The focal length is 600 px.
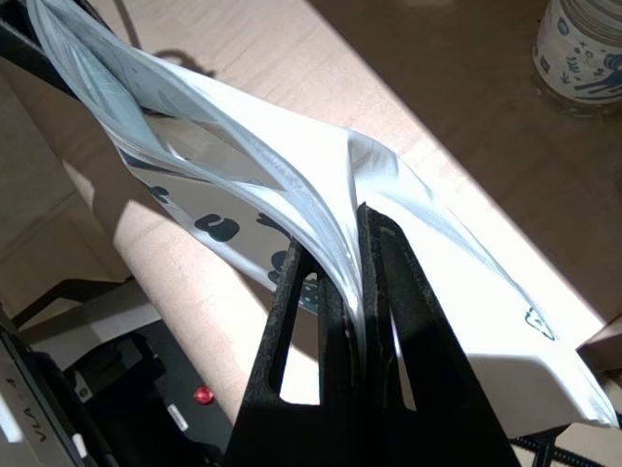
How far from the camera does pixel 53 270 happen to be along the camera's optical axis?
118.0 cm

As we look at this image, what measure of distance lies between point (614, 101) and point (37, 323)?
864mm

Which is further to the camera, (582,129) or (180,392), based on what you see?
(180,392)

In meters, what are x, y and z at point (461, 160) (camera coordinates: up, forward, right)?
(0.045, 0.376, 0.093)

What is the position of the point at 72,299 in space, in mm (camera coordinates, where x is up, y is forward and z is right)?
(-103, 939, -377)

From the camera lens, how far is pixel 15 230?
121.5 centimetres

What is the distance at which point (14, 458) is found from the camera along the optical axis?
39.0cm

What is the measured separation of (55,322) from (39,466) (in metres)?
0.526

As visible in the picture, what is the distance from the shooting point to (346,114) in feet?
1.288

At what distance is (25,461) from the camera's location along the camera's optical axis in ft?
1.309

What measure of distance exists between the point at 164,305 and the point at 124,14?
219 millimetres

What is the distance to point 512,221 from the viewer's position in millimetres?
361

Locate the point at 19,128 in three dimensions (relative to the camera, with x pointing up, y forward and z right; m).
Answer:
(0.226, 1.280, -0.629)

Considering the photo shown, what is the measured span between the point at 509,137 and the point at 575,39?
0.077 meters

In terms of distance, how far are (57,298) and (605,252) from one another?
2.785 ft

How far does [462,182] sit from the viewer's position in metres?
0.372

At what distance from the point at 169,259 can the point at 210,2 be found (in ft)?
0.618

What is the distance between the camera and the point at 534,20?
0.398 meters

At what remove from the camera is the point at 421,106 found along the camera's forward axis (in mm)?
389
